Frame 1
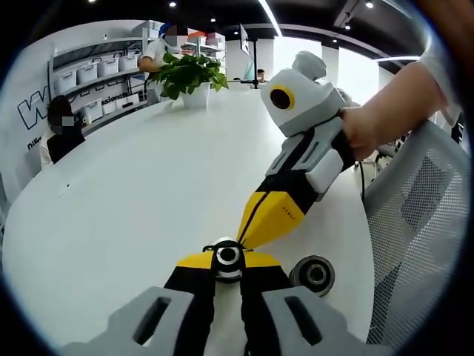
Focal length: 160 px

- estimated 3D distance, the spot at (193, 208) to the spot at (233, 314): 13.4 centimeters
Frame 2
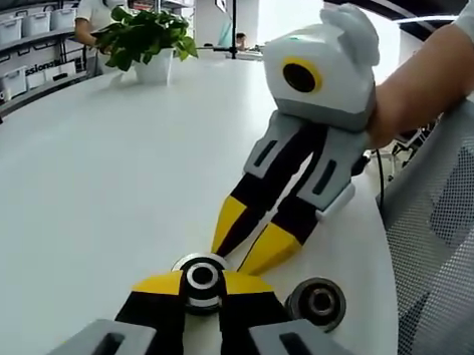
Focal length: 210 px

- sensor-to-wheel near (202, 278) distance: 12.3 centimeters
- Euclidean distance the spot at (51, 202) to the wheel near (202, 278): 19.9 centimeters
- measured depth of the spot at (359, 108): 11.2 centimeters
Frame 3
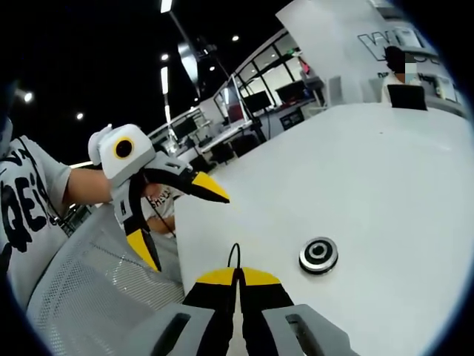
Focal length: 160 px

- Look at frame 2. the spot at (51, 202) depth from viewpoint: 17.4 centimeters
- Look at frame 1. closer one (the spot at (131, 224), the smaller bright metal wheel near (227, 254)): the smaller bright metal wheel near (227, 254)
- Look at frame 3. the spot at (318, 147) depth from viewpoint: 39.2 centimeters
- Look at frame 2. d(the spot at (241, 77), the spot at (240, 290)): 83.2 centimeters
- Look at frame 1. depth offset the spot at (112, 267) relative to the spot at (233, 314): 2.2 centimeters
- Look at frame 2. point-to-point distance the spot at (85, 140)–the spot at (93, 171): 11.5 centimeters
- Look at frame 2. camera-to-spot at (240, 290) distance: 9.0 centimeters
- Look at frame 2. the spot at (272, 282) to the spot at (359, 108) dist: 13.3 centimeters
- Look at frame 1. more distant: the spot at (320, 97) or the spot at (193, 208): the spot at (193, 208)
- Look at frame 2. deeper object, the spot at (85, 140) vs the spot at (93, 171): the spot at (85, 140)
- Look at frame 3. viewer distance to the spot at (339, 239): 15.6 centimeters
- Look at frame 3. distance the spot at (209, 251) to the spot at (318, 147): 38.2 centimeters
